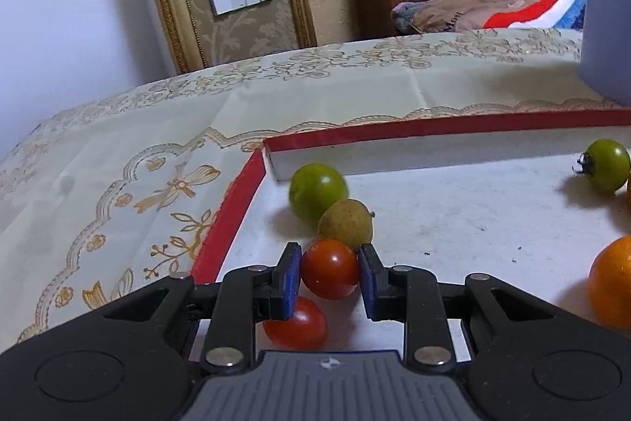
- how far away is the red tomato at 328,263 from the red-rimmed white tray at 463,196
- 10.7 centimetres
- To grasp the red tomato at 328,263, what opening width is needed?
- 2.5 centimetres
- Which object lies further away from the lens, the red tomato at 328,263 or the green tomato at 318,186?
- The green tomato
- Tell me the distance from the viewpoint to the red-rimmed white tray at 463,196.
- 20.2 centimetres
